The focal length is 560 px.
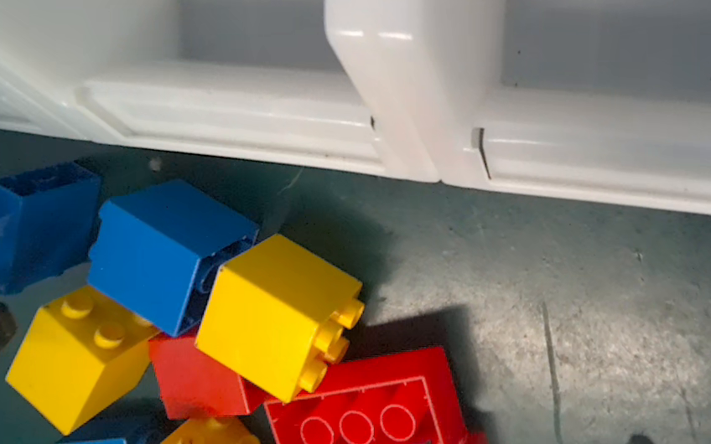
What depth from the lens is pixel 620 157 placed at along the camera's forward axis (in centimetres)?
13.1

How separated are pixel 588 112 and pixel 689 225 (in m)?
0.058

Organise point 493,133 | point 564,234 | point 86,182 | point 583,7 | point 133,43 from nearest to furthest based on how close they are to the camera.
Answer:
point 493,133, point 583,7, point 564,234, point 133,43, point 86,182

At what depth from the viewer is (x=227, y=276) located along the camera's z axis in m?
0.210

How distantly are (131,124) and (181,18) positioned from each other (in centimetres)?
4.8

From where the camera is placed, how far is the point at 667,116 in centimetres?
13.7

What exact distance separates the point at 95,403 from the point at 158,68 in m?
0.125

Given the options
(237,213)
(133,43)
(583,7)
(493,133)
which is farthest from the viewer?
(237,213)

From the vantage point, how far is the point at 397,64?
0.394ft

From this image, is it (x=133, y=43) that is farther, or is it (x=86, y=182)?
(x=86, y=182)

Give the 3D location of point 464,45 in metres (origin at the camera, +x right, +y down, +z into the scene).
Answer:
(0.027, -0.041, 0.134)

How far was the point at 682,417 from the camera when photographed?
0.593 feet

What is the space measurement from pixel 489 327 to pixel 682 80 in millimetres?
106

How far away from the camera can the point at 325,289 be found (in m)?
0.214

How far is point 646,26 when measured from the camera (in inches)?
6.05

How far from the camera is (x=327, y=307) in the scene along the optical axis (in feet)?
0.680

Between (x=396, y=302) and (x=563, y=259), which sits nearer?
(x=563, y=259)

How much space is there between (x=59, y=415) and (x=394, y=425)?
0.128m

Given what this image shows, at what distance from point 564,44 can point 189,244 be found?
0.141 m

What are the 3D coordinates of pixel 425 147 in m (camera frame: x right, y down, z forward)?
(0.019, -0.019, 0.150)

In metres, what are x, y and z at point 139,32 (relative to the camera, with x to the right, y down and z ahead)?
(-0.068, -0.061, 0.211)

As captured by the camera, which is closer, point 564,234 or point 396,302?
point 564,234

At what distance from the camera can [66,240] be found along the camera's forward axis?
26.2 cm
